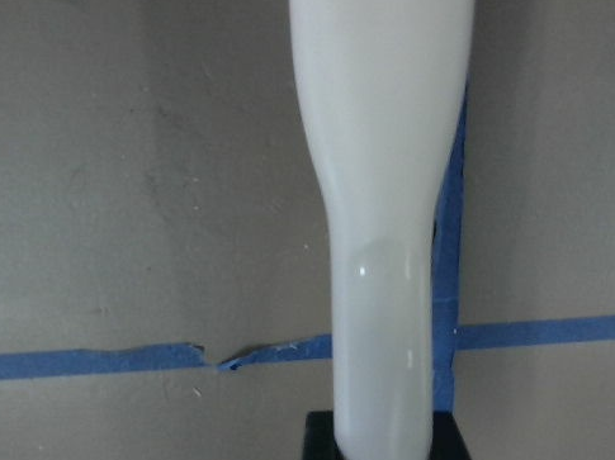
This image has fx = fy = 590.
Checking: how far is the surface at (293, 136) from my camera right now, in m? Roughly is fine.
0.18
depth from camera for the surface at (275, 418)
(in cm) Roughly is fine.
21
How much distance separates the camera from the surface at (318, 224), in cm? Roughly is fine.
19
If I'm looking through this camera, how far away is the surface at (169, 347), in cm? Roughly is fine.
20
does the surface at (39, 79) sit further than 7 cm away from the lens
Yes
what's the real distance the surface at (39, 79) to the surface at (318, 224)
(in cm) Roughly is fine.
9
